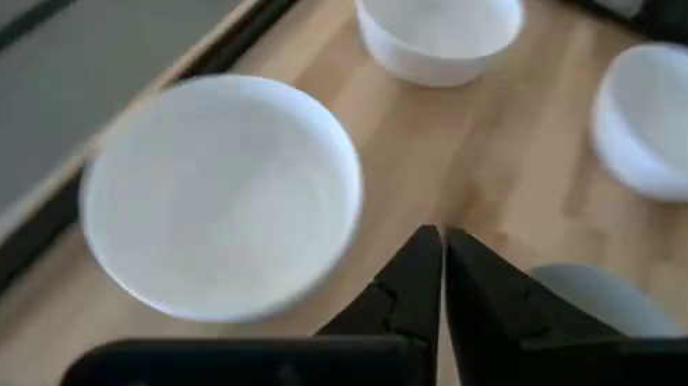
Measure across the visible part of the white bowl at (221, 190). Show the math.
Real size ≈ 15.7 cm
Edges: (113, 278), (335, 120)
Apparent size = √((335 − 113)² + (278 − 120)²) = 272 px
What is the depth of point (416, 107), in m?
0.422
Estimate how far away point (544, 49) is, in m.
0.498
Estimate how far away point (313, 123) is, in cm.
31.7
